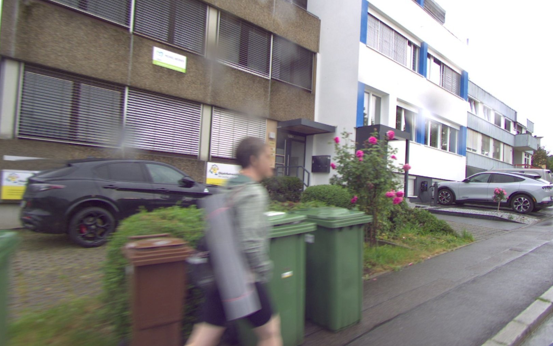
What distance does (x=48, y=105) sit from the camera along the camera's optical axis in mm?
8703

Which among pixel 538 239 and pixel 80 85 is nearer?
pixel 538 239

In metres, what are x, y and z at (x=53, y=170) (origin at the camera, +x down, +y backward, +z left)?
(-0.04, -6.16, 3.91)

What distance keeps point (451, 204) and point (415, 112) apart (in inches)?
179

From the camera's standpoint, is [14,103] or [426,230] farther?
[14,103]

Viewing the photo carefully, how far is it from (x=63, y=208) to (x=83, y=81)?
14.6ft

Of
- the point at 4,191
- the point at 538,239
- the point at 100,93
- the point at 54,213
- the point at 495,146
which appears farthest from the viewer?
the point at 495,146

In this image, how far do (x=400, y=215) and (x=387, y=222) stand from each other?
54 centimetres

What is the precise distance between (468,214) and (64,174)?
11.9 metres

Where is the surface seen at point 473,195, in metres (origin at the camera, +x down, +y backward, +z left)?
(0.94, -14.11, -8.40)

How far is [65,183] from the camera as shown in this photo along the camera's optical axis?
625 cm

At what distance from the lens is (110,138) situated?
959 centimetres

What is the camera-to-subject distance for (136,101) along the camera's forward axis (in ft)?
32.5

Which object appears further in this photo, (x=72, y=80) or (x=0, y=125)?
(x=72, y=80)

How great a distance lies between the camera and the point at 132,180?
696 centimetres

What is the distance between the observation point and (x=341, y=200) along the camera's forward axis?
7818mm

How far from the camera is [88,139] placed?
30.5 feet

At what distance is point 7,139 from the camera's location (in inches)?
321

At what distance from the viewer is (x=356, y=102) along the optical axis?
12.9m

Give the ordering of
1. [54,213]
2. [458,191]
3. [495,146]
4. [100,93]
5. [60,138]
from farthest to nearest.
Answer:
[495,146]
[458,191]
[100,93]
[60,138]
[54,213]

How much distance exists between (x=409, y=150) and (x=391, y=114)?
187 cm

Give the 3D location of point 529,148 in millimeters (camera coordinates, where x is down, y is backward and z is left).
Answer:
(-2835, -39152, -30130)

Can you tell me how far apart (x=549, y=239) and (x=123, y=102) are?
11.2 metres
